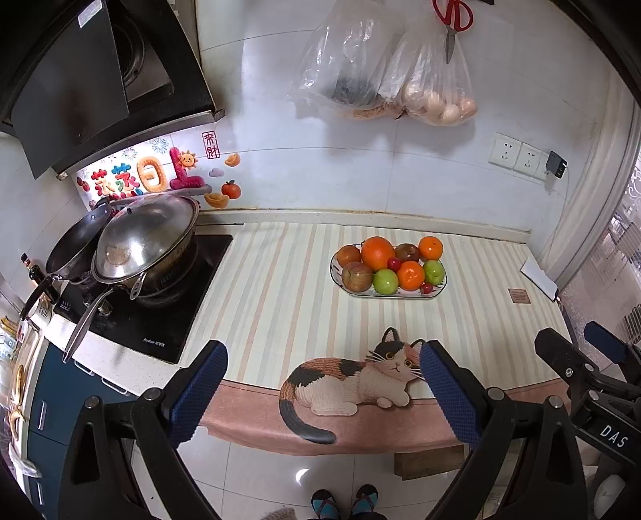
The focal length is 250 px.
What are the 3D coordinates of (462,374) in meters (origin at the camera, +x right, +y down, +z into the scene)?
(0.056, 0.041, 0.080)

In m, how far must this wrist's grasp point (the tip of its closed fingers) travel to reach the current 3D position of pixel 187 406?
0.079

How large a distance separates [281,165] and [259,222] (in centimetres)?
20.0

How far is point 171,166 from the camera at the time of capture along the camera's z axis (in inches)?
22.98

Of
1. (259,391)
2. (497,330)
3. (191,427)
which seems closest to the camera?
(191,427)

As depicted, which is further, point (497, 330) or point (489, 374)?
point (497, 330)

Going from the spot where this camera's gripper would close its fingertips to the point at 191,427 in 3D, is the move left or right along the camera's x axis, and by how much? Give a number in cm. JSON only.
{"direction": "left", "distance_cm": 5.0}

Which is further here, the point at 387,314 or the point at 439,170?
the point at 439,170

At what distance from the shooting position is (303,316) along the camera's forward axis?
0.503 metres

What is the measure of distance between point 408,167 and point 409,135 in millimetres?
89

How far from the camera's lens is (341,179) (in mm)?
604

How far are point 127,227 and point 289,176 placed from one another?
42.5 cm

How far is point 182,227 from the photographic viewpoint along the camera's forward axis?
1.547 feet

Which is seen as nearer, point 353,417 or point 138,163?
point 353,417

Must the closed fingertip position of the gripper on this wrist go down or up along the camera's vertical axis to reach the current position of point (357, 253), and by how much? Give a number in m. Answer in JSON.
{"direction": "up", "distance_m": 0.075}

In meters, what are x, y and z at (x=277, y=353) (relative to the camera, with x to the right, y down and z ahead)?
(-0.084, 0.156, 0.447)

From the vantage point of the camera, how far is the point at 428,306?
1.667ft

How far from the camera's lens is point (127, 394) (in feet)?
1.246

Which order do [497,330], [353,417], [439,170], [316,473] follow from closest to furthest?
[353,417] → [497,330] → [439,170] → [316,473]

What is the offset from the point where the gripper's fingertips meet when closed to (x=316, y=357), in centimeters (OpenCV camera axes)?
(-0.9, 12.7, 31.0)

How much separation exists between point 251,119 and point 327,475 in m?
1.327

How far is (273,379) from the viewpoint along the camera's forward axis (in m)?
0.412

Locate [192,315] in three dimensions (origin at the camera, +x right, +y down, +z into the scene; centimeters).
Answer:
(-29.5, 10.1, 49.9)

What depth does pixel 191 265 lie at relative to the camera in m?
0.539

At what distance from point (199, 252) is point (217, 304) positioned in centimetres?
20.6

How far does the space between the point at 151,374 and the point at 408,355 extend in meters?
0.535

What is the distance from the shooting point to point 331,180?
1.997 feet
